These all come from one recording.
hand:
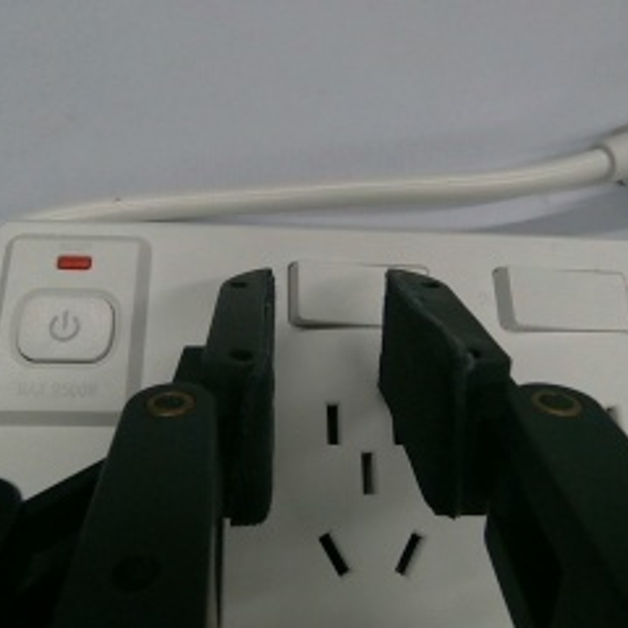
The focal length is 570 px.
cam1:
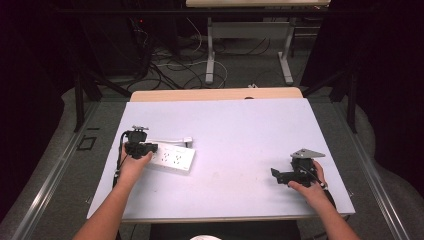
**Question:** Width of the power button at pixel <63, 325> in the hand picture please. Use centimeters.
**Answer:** 1.8

